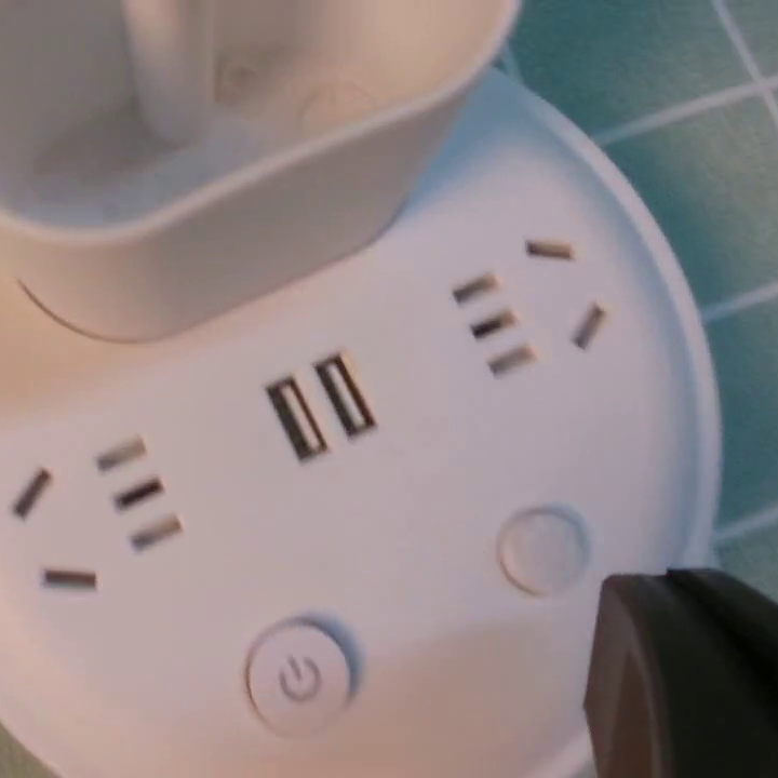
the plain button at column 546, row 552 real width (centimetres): 1.5
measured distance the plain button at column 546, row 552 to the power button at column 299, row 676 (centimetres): 4.3
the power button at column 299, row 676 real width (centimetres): 1.6
